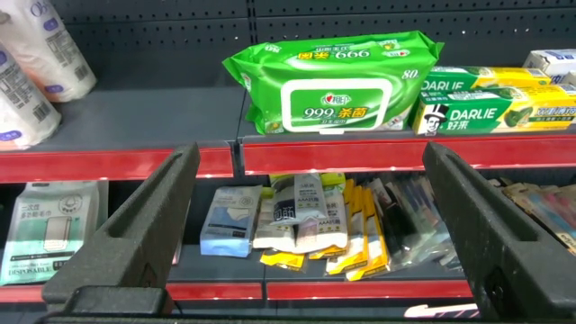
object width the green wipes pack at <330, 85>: 0.112 m
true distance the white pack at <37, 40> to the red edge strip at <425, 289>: 0.932 m
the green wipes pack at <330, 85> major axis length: 0.200 m
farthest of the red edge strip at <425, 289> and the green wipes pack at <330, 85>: the red edge strip
